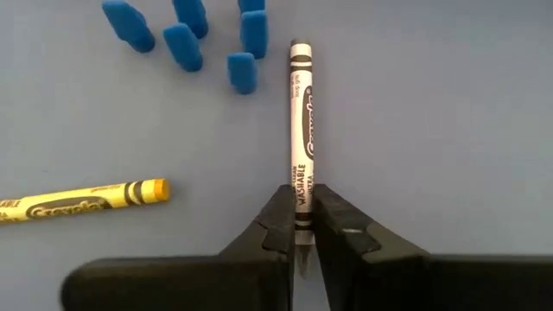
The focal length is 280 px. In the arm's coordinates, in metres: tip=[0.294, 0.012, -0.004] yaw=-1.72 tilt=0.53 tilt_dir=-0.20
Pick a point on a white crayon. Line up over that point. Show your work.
White crayon: pixel (301, 142)
Spot straight below the gripper: (303, 203)
Offset right in the image ≈ -0.001 m
Offset up in the image ≈ 0.023 m
Image right, in the arm's axes = (cos(yaw), sin(yaw)) = (cos(-1.72), sin(-1.72)) = (-0.149, -0.989)
Image up, in the arm's axes = (-sin(yaw), cos(yaw)) = (0.989, -0.149)
Move = offset right * image right + offset up * image up = -0.001 * (-0.149, -0.989) + 0.023 * (0.989, -0.149) = (0.023, -0.002) m
New position = tip + move = (0.294, 0.012) + (0.023, -0.002) = (0.317, 0.010) m
Distance to move = sqrt(0.023^2 + (-0.002)^2) = 0.023 m
Lined up before moving (within 0.02 m)? 0.023 >= 0.02, so no
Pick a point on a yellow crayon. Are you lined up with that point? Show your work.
Yellow crayon: pixel (82, 200)
Spot straight below the gripper: (303, 203)
Offset right in the image ≈ -0.081 m
Offset up in the image ≈ 0.000 m
Image right, in the arm's axes = (cos(yaw), sin(yaw)) = (cos(-1.72), sin(-1.72)) = (-0.149, -0.989)
Image up, in the arm's axes = (-sin(yaw), cos(yaw)) = (0.989, -0.149)
Move = offset right * image right + offset up * image up = -0.081 * (-0.149, -0.989) + 0.000 * (0.989, -0.149) = (0.012, 0.080) m
New position = tip + move = (0.294, 0.012) + (0.012, 0.080) = (0.306, 0.092) m
Distance to move = sqrt(0.012^2 + 0.080^2) = 0.081 m
Lined up (within 0.02 m)? 0.081 >= 0.02, so no
